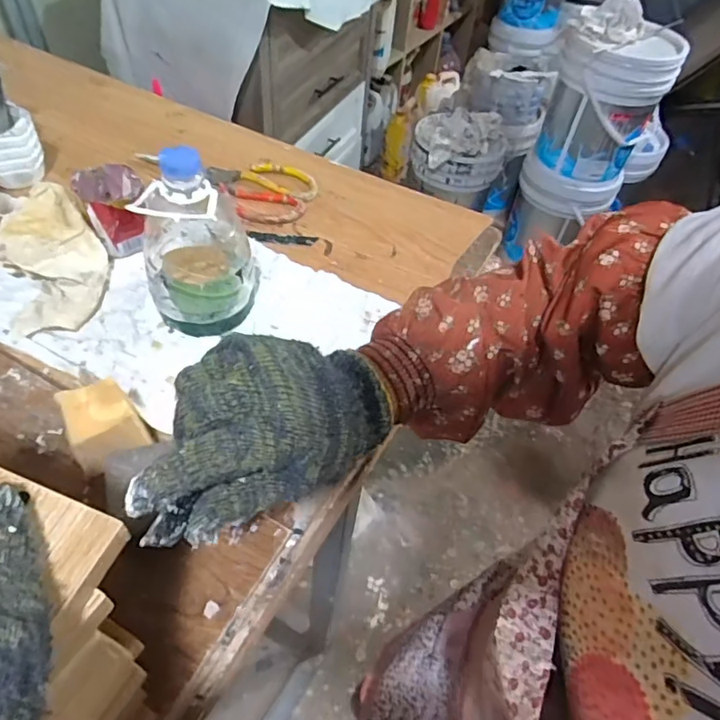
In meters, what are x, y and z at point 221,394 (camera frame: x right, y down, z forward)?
(-0.067, 0.016, 0.262)

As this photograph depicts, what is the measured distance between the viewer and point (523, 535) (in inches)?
53.10

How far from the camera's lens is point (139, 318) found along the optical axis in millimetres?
541

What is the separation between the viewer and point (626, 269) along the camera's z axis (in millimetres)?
302

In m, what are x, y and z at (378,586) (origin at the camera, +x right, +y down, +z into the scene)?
(0.042, 0.515, 1.246)

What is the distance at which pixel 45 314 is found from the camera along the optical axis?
0.523 m

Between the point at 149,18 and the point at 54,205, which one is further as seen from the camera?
the point at 149,18

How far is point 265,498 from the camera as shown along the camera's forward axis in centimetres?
27.5

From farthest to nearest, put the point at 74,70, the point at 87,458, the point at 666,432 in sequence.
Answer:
1. the point at 74,70
2. the point at 87,458
3. the point at 666,432

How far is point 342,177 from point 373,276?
202mm

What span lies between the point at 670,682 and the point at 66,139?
862 mm

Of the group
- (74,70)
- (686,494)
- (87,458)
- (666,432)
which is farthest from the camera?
(74,70)

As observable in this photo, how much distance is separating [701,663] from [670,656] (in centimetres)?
1.1

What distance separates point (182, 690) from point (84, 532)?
174 mm

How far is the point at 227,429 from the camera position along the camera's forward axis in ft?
0.838

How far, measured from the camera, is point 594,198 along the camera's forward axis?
1772mm

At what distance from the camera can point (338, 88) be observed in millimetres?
1699

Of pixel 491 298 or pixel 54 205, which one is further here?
pixel 54 205

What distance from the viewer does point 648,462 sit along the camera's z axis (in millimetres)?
251

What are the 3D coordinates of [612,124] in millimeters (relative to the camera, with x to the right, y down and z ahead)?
(729, -682, 1587)

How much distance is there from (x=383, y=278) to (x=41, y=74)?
2.203ft

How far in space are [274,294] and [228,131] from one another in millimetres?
352

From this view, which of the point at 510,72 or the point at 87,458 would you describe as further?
the point at 510,72
